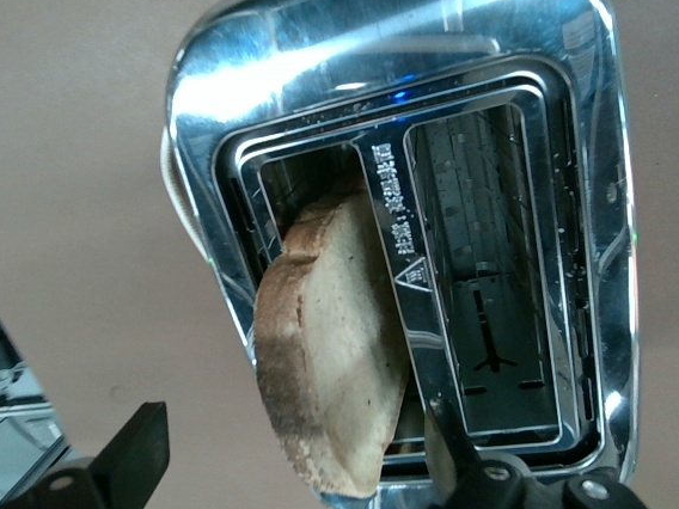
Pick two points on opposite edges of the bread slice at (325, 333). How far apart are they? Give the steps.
Actual size: about 10.5 cm
Edge pixels: (299, 217), (362, 497)
Size in the image = sqrt((362 - 299)^2 + (497 - 217)^2) = 287 px
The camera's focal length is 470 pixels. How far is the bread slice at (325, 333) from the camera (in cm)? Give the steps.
Depth = focal length * actual size / size in the image = 470 * 10.5 / 287 = 17.2 cm
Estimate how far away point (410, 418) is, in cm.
19.9
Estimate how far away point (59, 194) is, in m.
0.387
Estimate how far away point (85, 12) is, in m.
0.327
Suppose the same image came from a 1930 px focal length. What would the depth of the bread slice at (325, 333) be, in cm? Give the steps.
Depth = focal length * actual size / size in the image = 1930 * 10.5 / 287 = 70.6 cm
